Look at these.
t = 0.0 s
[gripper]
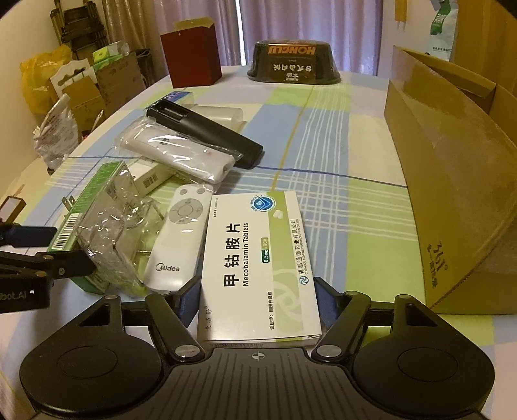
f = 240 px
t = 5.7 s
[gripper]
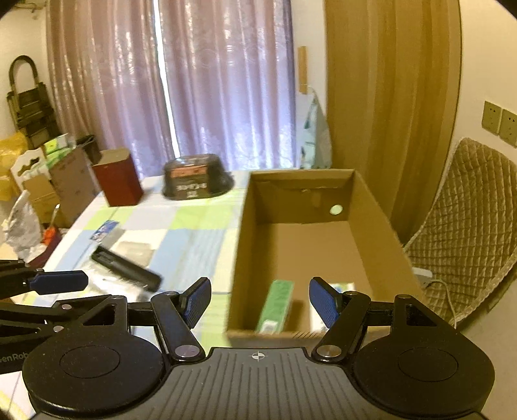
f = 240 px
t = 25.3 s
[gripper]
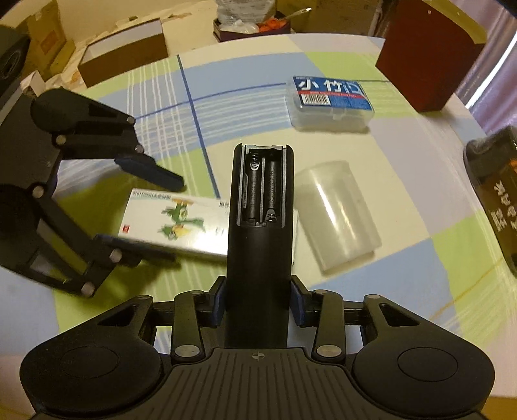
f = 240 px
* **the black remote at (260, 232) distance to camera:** 115 millimetres
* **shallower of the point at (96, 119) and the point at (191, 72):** the point at (96, 119)
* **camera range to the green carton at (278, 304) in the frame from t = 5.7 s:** 302 millimetres
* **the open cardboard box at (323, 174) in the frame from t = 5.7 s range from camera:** 447 millimetres
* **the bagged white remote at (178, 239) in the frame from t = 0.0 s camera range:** 185 millimetres
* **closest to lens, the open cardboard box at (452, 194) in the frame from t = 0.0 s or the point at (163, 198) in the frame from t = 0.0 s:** the open cardboard box at (452, 194) in the frame from t = 0.0 s
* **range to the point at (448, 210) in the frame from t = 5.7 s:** 612 millimetres
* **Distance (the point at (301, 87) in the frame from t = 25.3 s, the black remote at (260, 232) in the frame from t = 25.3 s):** 159 millimetres
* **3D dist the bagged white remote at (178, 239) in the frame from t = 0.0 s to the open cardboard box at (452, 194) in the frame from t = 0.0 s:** 207 millimetres
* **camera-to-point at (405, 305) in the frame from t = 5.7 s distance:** 75 millimetres
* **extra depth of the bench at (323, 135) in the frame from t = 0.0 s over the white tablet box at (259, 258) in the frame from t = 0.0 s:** 158 millimetres
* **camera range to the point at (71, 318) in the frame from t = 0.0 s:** 152 millimetres
